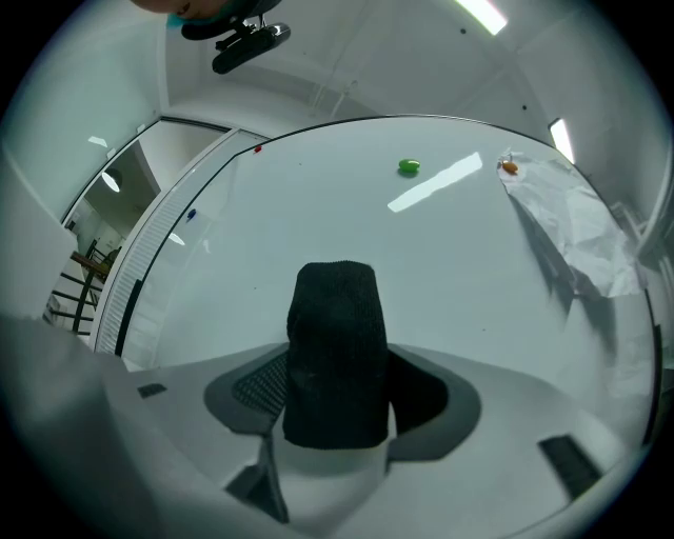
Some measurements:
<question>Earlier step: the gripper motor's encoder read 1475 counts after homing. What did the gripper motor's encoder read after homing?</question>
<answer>It read 1475 counts.</answer>
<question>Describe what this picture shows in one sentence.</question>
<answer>A fisheye view from a gripper looks over a glossy white table with a few small colourful objects scattered along its far part and a crumpled sheet on the right.</answer>
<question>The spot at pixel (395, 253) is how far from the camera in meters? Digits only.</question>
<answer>0.139</answer>
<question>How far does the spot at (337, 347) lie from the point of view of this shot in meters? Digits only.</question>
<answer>0.089</answer>
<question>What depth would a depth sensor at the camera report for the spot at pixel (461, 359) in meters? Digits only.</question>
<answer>0.090</answer>
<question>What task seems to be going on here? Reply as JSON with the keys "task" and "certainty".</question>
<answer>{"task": "possibly picking up or sorting small objects on a table", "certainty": "low"}</answer>
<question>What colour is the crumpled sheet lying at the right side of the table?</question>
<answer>The crumpled sheet is white.</answer>
